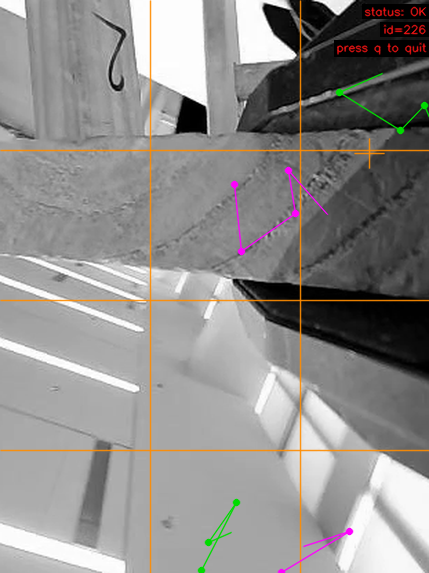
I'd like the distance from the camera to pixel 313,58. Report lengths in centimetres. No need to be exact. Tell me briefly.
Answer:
In camera coordinates, pixel 313,58 has a depth of 6 cm.
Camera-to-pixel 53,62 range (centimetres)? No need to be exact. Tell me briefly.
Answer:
In camera coordinates, pixel 53,62 has a depth of 10 cm.
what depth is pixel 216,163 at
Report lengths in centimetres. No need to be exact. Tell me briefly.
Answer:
The camera sees pixel 216,163 at a depth of 8 cm.
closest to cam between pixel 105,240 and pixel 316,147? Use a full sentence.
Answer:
When pixel 105,240 and pixel 316,147 are compared by distance to the camera, the closer is pixel 316,147.
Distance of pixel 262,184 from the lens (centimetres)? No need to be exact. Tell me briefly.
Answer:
The z-distance from the camera to pixel 262,184 is 8 cm.
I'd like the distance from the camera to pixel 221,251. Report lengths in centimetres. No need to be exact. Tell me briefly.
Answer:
From the lens, pixel 221,251 is about 8 cm away.
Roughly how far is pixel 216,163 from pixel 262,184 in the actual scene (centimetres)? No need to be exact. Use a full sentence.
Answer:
A string stretched from pixel 216,163 to pixel 262,184 would measure 1 cm.
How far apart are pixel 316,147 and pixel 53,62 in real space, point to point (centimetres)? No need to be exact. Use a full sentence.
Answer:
Pixel 53,62 lies at a distance from pixel 316,147 of about 7 cm.
